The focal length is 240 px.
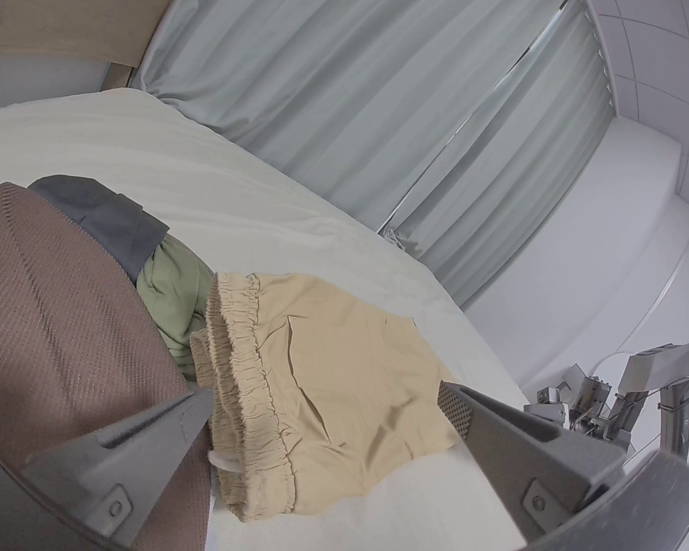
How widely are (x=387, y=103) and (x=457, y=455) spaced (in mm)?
1251

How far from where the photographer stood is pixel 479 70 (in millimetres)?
934

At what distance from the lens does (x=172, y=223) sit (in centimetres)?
26.6

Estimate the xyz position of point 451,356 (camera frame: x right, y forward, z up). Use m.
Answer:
(0.290, 0.611, -0.217)

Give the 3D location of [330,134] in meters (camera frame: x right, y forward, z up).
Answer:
(-0.053, 0.996, 0.643)

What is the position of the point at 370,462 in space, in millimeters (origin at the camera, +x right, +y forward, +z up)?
(27, 187, -171)

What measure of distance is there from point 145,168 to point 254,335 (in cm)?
37.2

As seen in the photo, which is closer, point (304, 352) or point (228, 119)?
point (304, 352)

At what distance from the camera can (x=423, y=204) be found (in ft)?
4.640

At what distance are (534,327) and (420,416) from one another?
2088mm

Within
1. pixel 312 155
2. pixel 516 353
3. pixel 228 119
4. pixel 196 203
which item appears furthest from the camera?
pixel 516 353

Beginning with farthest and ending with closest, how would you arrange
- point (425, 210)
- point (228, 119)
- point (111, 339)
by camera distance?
1. point (425, 210)
2. point (228, 119)
3. point (111, 339)

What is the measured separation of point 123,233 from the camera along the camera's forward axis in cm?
14.8

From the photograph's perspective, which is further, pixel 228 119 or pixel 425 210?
pixel 425 210

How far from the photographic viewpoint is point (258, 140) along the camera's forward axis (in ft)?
3.026

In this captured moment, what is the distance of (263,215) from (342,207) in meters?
0.832

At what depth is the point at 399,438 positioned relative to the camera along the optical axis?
242 mm

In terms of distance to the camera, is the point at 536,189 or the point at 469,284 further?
the point at 469,284

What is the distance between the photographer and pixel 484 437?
6.4 cm

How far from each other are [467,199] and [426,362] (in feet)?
4.372

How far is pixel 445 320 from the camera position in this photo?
886 mm

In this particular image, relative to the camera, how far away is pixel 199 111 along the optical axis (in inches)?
29.12

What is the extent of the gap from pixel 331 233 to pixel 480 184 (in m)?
1.203
